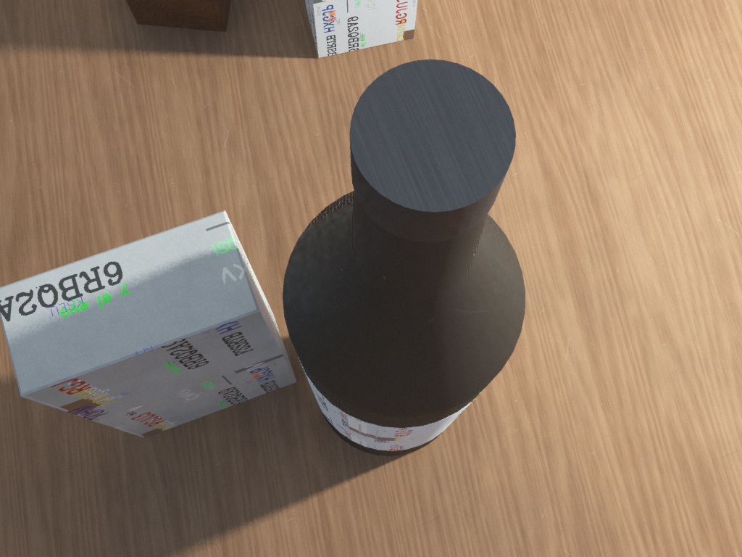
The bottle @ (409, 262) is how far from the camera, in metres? 0.179 m
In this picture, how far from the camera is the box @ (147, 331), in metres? 0.282 m
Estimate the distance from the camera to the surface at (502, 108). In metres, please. 0.152 m
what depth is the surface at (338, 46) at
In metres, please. 0.484 m
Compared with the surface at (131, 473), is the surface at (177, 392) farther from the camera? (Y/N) N
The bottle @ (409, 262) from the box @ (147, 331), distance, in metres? 0.135 m
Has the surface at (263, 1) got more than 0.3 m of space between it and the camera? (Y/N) Y
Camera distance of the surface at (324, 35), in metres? 0.470 m
